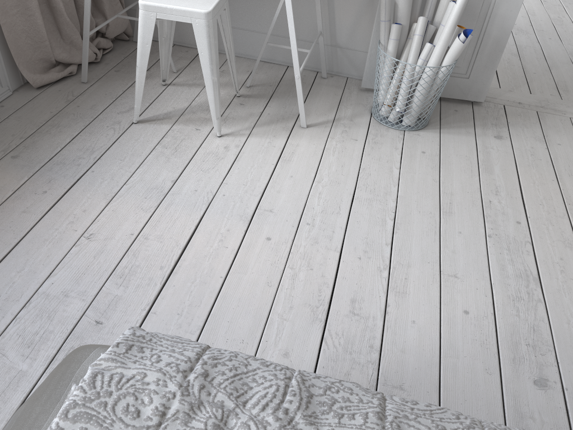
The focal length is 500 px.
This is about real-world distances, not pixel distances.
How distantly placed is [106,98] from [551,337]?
6.96 feet

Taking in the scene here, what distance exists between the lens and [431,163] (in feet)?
7.30

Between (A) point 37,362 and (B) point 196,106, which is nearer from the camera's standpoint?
(A) point 37,362

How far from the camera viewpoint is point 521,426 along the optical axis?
132cm

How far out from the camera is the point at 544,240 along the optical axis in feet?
6.23

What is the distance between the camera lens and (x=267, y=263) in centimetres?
167

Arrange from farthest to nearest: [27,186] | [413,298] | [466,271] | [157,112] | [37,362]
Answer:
[157,112] > [27,186] > [466,271] > [413,298] > [37,362]

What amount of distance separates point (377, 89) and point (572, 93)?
4.21 ft

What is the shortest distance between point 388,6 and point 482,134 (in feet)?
2.55

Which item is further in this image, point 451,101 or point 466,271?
point 451,101

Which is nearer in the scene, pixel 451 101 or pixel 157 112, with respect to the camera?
pixel 157 112

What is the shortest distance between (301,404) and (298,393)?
21 millimetres

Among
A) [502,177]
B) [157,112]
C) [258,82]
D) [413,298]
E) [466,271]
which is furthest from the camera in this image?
[258,82]

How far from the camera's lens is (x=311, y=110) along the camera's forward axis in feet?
8.17

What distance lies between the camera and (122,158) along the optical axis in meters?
2.05

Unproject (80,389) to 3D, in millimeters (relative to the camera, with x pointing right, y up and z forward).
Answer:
(-276, -236, 664)

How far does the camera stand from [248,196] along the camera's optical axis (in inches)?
76.1

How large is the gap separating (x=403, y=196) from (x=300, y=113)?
2.10 ft

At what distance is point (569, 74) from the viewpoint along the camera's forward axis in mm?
3134

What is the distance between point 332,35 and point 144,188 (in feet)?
4.66

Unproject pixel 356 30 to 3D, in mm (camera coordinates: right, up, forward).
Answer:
(372, 976, 2652)

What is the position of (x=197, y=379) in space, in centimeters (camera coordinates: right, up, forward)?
(-13, -23, 70)

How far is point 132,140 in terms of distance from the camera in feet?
7.05
